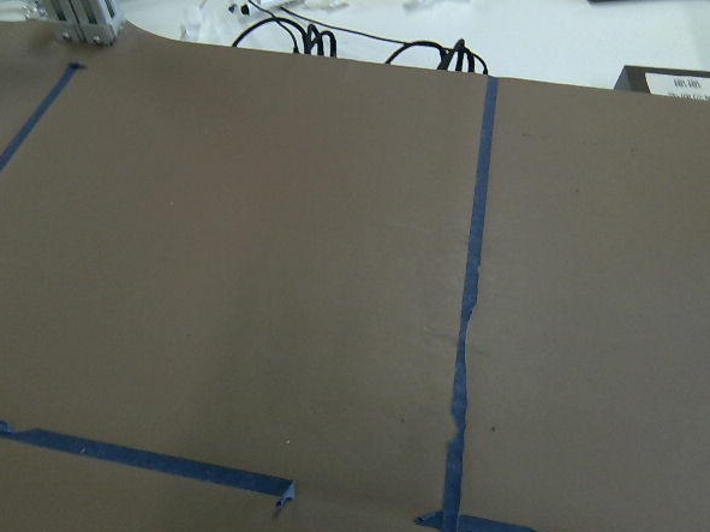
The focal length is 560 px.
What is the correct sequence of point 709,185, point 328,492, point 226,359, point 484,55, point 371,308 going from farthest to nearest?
point 484,55
point 709,185
point 371,308
point 226,359
point 328,492

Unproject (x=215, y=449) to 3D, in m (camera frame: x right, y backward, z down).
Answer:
(-0.083, -0.331, 0.110)

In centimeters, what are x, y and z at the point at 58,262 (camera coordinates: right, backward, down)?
(-21.9, -40.8, -0.3)

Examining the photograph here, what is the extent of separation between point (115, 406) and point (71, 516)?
6.5 cm

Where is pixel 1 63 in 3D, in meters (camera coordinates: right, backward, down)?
(-0.346, -0.539, -0.199)

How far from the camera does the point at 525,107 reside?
1.663 ft

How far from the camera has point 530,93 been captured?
1.701 ft

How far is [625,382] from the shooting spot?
1.176 feet

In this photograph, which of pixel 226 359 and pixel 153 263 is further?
pixel 153 263

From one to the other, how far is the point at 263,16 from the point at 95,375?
571 millimetres

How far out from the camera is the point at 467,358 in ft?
1.203

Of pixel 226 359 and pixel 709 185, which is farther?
pixel 709 185

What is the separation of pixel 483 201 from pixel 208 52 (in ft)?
1.032

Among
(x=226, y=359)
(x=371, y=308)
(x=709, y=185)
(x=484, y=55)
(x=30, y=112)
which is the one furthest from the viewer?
(x=484, y=55)

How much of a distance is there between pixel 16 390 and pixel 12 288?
8.2 centimetres

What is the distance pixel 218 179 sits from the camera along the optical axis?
456 mm

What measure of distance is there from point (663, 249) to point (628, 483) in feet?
0.605

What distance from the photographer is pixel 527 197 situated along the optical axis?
44.7 cm

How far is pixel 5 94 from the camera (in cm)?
51.3

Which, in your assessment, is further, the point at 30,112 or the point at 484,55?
the point at 484,55

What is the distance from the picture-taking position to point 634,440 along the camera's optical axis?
0.337 meters

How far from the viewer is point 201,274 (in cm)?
40.3

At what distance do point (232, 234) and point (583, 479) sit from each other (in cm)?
28.8
